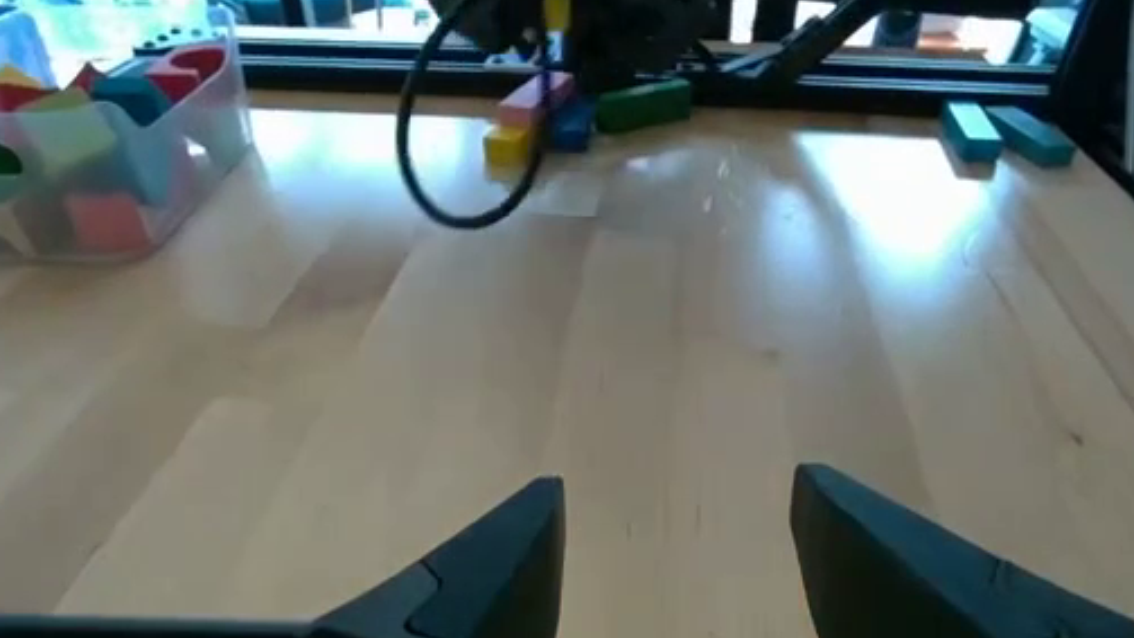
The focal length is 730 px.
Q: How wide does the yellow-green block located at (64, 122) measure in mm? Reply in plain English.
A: I'd say 33 millimeters.
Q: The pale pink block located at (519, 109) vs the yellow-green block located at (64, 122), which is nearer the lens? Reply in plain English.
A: That's the yellow-green block.
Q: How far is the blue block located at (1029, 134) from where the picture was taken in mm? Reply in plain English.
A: Depth: 484 millimeters.
